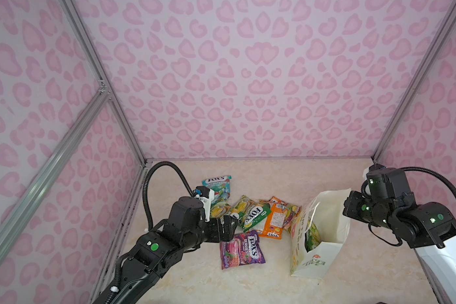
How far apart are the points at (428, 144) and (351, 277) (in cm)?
59.0
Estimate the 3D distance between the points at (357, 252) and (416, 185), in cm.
38.2
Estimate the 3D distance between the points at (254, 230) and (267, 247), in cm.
8.4
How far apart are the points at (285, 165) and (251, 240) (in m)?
0.456
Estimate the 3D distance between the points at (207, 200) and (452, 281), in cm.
51.9
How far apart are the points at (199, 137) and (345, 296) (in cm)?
88.3
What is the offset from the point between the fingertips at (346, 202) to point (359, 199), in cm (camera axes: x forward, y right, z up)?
-10.1, -0.9, 1.7
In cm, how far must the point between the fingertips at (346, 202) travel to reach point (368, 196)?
10.3
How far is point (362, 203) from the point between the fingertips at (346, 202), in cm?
11.6
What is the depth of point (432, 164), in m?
0.921
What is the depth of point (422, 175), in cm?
96.3
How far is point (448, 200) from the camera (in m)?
0.851
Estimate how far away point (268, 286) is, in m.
0.846
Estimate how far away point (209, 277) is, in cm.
86.2
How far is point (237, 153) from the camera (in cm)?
124.0
